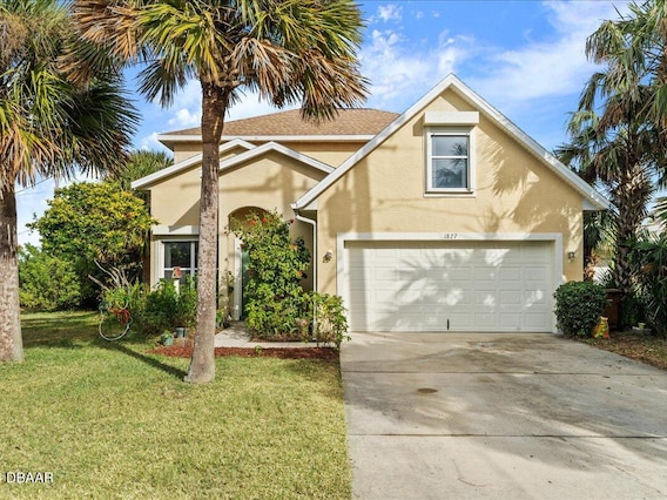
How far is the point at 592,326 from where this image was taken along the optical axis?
11.3 m

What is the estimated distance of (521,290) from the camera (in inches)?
476

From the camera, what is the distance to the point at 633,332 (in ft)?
39.3

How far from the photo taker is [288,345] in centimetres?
1037

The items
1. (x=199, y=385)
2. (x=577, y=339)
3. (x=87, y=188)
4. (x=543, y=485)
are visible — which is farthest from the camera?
(x=87, y=188)

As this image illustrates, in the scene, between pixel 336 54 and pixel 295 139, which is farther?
pixel 295 139

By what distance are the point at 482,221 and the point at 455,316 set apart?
2.53 metres

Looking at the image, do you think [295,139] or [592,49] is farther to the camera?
[295,139]

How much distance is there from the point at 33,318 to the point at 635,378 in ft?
57.2

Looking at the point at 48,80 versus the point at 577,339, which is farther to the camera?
the point at 577,339

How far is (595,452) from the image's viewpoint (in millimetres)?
4703

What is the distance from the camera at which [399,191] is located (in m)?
12.0

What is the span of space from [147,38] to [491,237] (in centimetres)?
906

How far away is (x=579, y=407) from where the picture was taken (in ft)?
20.1

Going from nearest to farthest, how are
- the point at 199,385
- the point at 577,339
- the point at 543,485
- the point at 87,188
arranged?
the point at 543,485 → the point at 199,385 → the point at 577,339 → the point at 87,188

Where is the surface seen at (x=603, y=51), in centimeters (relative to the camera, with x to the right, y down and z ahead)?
(643, -475, 1119)

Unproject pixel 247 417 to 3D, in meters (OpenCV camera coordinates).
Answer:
(-1.03, 1.99, 5.59)

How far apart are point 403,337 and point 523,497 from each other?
24.8ft

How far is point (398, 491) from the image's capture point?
12.8ft

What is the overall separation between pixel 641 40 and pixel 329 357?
32.1 feet

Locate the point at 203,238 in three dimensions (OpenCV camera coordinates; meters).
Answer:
(-1.95, -0.17, 7.04)

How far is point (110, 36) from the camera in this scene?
6.16 m

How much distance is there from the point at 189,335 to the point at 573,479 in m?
8.94
